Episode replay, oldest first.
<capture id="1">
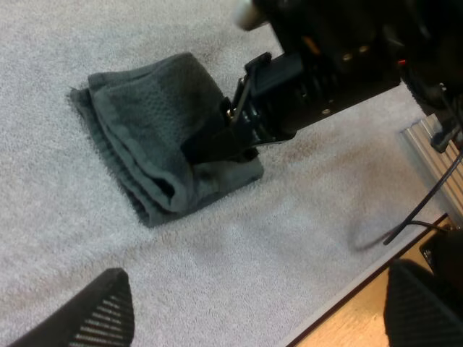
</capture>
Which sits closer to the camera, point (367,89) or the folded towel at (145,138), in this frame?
Looks like point (367,89).
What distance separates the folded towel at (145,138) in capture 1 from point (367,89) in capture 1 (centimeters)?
Roughly 21.1 centimetres in a straight line.
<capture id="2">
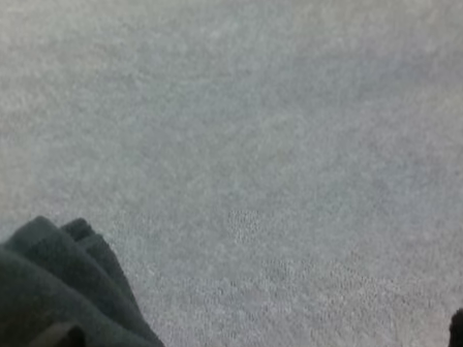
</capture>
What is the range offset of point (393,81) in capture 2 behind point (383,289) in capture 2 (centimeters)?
8.3 centimetres.
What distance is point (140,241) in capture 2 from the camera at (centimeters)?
Close to 43.1 centimetres.
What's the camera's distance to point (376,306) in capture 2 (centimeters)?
42.0 centimetres.
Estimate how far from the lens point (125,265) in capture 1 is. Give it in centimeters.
Close to 37.4 centimetres.
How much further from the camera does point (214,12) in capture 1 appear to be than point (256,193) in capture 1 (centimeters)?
7.4 centimetres behind.
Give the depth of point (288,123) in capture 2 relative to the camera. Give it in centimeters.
About 48.4 centimetres from the camera.
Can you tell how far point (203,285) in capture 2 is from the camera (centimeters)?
Maybe 41.9 centimetres.
